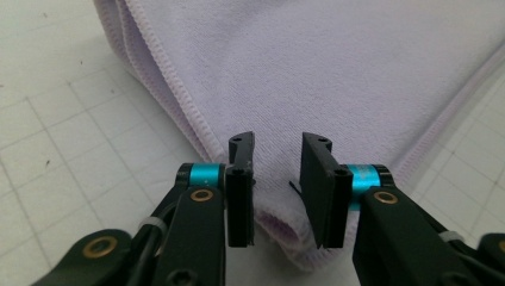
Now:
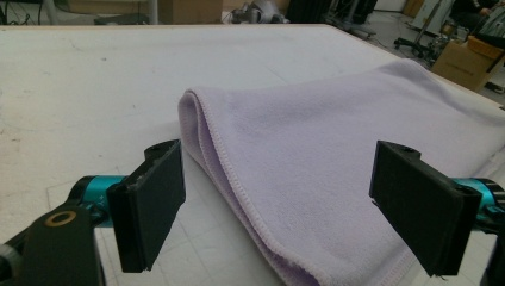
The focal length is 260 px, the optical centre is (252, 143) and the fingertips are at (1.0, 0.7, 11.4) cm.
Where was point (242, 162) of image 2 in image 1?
[196, 75]
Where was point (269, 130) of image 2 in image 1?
[232, 21]
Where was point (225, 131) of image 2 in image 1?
[166, 32]
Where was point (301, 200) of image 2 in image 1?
[277, 114]
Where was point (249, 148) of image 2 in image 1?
[203, 52]
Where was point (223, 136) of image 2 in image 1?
[164, 40]
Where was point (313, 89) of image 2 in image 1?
out of view
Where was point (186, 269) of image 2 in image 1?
[131, 212]
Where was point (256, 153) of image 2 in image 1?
[214, 57]
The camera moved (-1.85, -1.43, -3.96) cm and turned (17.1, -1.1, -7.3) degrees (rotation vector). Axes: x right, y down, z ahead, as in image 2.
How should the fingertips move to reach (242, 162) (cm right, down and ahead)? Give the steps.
Match in image 1: (196, 75)
Lens distortion: small
Without the rotation = (196, 75) rotated by (-17.1, 1.1, 7.3) degrees = (207, 148)
Disparity in x = 207 - 242 = -35 px
Pixels from centre = 207 - 252 = -45 px
Depth = (focal length * move right - pixels from centre * move ahead) / disparity = (260 * (-1.85) - (-45) * (-3.96)) / (-35) = (-481 - 178.2) / (-35) = -659.2 / (-35) = 18.8 cm
Right of the camera = (x - centre x) * depth / focal length = (242 - 252) * 18.8 / 260 = -0.7 cm
Down from the camera = (y - centre y) * depth / focal length = (162 - 143) * 18.8 / 260 = 1.4 cm
Offset = (right, down, depth) - fingertips = (-0.7, 1.4, 18.8) - (1.0, 0.7, 11.4) = (-1.7, 0.7, 7.4) cm
If I closed now, would that point be between the fingertips? no
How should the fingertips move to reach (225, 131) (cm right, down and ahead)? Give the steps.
Match in image 1: (166, 32)
Lens distortion: small
Without the rotation = (166, 32) rotated by (-17.1, 1.1, 7.3) degrees = (187, 107)
Disparity in x = 187 - 225 = -38 px
Pixels from centre = 187 - 252 = -65 px
Depth = (focal length * move right - pixels from centre * move ahead) / disparity = (260 * (-1.85) - (-65) * (-3.96)) / (-38) = (-481 - 257.4) / (-38) = -738.4 / (-38) = 19.4 cm
Right of the camera = (x - centre x) * depth / focal length = (225 - 252) * 19.4 / 260 = -2.0 cm
Down from the camera = (y - centre y) * depth / focal length = (131 - 143) * 19.4 / 260 = -0.9 cm
Offset = (right, down, depth) - fingertips = (-2.0, -0.9, 19.4) - (1.0, 0.7, 11.4) = (-3.0, -1.6, 8.0) cm
If I closed now, would that point be between the fingertips? no
